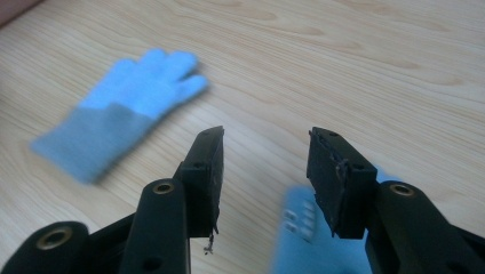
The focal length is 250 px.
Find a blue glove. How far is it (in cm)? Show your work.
Location: (145, 86)
Endpoints: (56, 164), (187, 52)
Span in pixels = sqrt((187 - 56)^2 + (164 - 52)^2) = 172 px
Actual span: about 12.8 cm
Distance from the camera = focal length * actual span / span in pixels = 250 * 12.8 / 172 = 18.6 cm
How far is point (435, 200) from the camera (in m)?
0.154
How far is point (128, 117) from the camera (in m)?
0.181
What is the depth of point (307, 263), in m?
0.133
